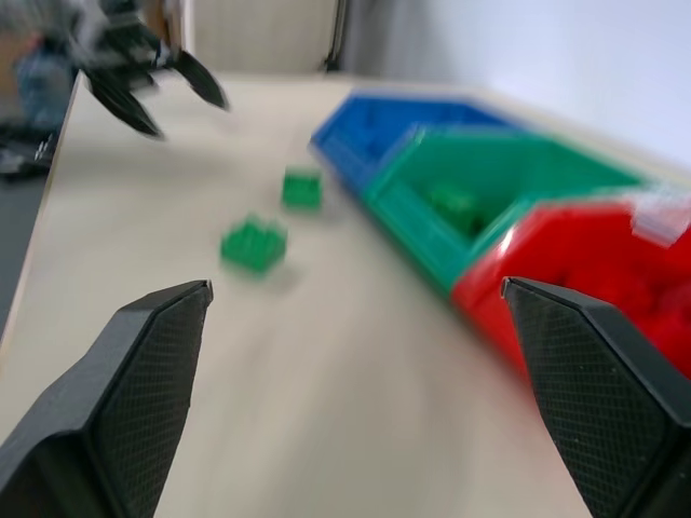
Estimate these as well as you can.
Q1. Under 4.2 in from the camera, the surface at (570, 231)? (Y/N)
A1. N.

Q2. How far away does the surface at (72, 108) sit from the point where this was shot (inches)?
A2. 19.0 in.

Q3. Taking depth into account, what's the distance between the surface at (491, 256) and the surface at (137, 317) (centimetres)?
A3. 19.3 cm.

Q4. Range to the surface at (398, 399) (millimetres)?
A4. 202 mm.

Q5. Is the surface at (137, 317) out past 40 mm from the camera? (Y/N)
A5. Y.

